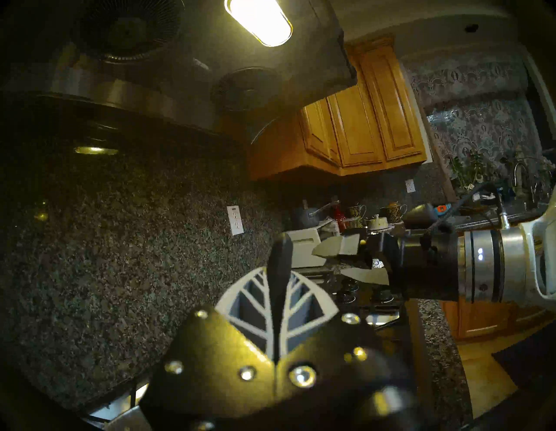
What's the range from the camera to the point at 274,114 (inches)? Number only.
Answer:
30.8
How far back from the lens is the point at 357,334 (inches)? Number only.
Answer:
2.7
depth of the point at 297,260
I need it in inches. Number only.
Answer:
40.9
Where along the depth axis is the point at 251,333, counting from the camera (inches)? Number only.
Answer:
2.9
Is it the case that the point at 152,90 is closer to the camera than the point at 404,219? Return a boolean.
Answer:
false
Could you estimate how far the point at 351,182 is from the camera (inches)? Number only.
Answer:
76.8
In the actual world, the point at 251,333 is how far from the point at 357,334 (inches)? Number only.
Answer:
1.5
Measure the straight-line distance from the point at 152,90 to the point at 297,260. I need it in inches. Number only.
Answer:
34.7
